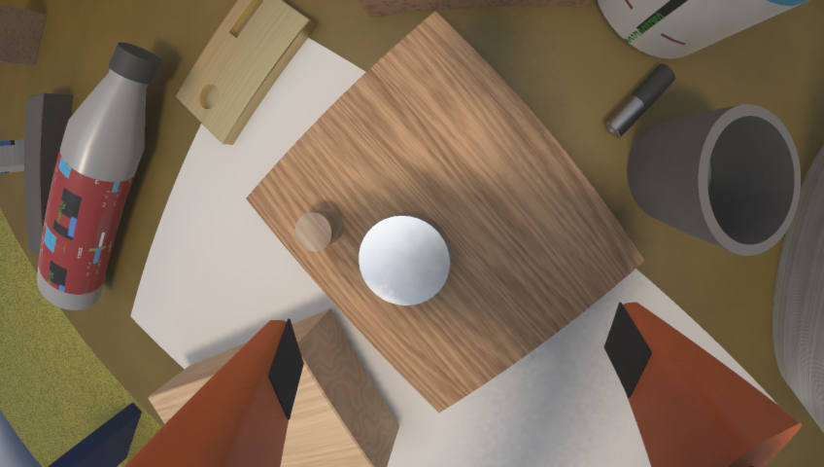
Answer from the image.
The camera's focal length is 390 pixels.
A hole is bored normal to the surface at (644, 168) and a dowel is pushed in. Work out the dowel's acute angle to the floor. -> about 2 deg
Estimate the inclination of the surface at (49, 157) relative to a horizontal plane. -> about 90 deg
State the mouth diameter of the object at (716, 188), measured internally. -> about 4 cm
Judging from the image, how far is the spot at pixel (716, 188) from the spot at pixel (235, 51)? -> about 25 cm
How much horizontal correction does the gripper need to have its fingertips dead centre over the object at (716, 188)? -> about 11 cm
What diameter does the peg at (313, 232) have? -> about 2 cm
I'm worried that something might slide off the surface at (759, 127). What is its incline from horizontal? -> about 90 deg
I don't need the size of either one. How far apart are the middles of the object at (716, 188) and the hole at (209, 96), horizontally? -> about 24 cm
